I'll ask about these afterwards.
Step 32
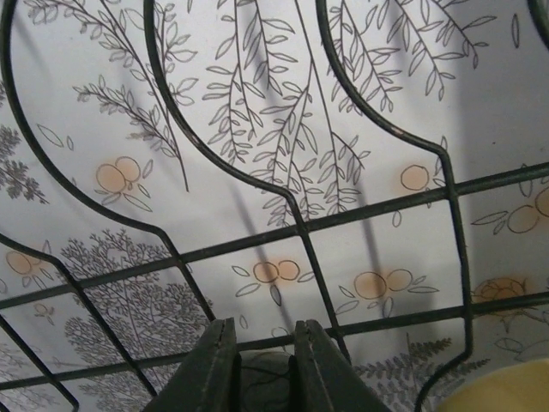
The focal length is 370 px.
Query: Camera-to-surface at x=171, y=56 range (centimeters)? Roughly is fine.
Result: about 10 cm
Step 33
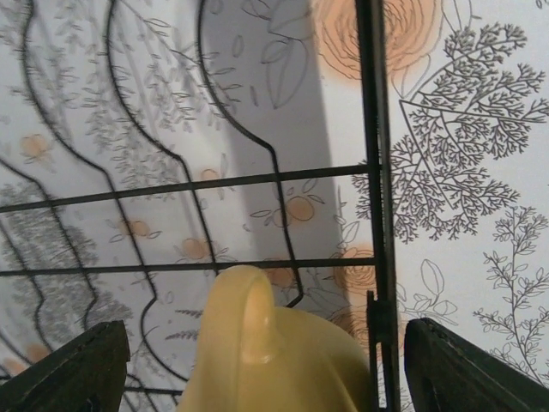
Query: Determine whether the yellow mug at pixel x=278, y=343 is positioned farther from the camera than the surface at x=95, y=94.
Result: no
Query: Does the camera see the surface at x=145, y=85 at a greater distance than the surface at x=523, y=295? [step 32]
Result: no
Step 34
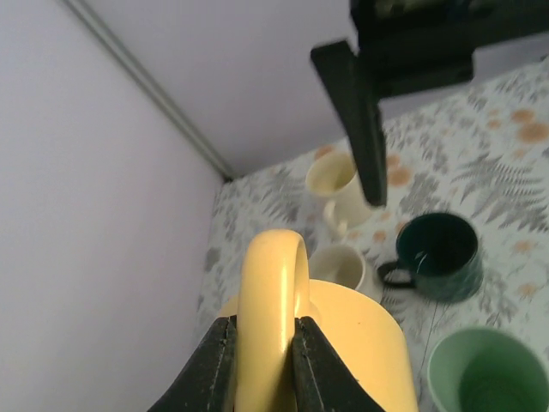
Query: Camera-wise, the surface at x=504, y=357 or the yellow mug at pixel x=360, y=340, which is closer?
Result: the yellow mug at pixel x=360, y=340
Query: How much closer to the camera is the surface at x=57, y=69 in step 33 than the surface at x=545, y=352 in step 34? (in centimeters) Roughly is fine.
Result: 25 cm
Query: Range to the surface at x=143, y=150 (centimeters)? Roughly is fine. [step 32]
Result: about 11 cm
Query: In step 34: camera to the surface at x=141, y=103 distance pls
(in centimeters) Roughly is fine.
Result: about 70 cm
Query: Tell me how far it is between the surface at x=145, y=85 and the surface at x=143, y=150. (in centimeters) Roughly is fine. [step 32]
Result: about 2 cm
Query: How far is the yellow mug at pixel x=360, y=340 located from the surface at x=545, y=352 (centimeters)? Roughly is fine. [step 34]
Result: about 40 cm
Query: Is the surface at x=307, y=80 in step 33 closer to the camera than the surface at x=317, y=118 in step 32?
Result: no
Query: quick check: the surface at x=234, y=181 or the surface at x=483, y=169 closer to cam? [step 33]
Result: the surface at x=483, y=169
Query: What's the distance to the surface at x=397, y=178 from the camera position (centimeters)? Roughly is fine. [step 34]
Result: about 63 cm
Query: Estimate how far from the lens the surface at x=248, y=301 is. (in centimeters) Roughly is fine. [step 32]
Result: about 14 cm
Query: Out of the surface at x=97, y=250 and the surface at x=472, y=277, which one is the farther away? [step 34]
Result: the surface at x=97, y=250
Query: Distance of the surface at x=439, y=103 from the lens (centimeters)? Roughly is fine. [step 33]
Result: about 13 cm
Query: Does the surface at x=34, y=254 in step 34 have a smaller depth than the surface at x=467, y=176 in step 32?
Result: no
